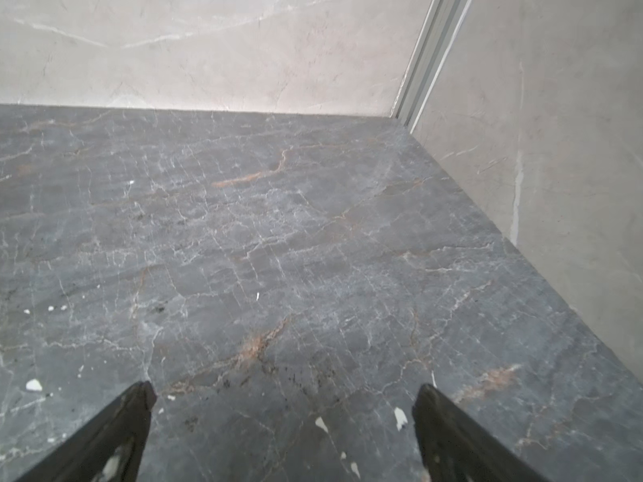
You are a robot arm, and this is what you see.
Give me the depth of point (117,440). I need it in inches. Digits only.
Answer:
2.7
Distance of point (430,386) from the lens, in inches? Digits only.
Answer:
3.6
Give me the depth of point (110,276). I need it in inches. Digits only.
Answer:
7.1
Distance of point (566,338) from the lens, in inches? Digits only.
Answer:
9.2
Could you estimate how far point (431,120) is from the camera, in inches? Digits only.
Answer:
18.6
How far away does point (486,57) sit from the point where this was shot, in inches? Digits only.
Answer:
15.1
